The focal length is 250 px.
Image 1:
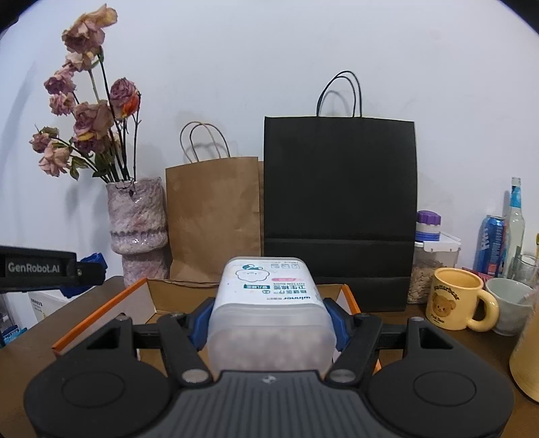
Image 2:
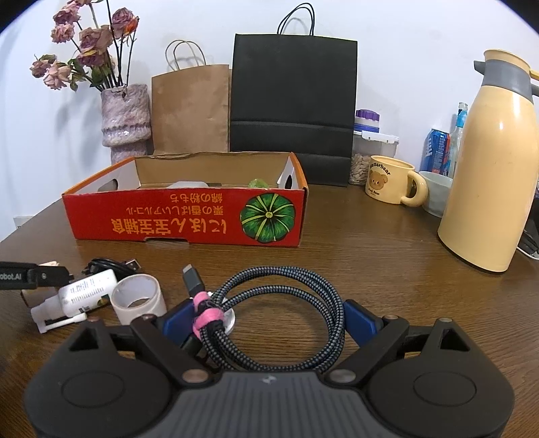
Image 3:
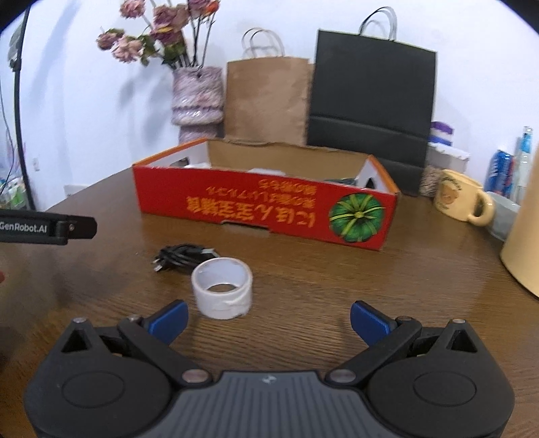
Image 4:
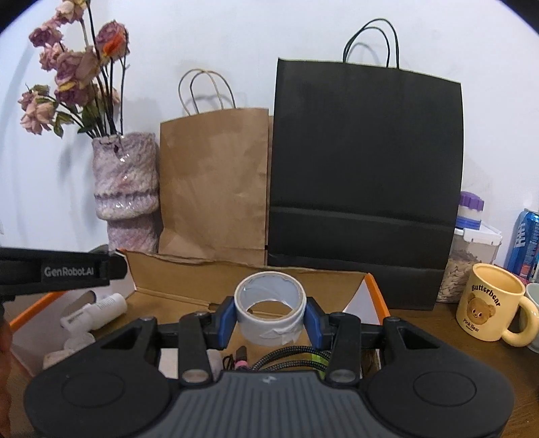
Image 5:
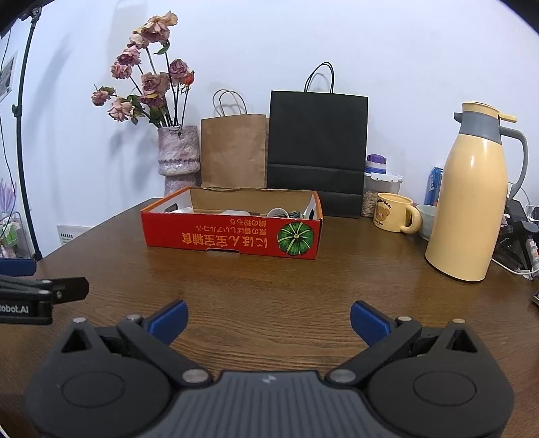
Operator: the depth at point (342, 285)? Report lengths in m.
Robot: ~0.349 metres
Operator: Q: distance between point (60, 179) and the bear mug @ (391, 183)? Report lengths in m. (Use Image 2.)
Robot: ~1.026 metres
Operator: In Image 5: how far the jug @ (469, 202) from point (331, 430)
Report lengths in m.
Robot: ~0.422 metres
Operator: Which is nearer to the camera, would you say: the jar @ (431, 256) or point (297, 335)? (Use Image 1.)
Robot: point (297, 335)
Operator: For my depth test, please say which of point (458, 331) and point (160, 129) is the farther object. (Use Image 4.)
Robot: point (160, 129)
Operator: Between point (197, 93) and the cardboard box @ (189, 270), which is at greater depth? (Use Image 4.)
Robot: point (197, 93)
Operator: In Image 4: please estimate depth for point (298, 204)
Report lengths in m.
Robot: ~0.309 metres
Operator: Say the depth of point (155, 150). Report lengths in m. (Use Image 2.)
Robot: ~0.558 metres
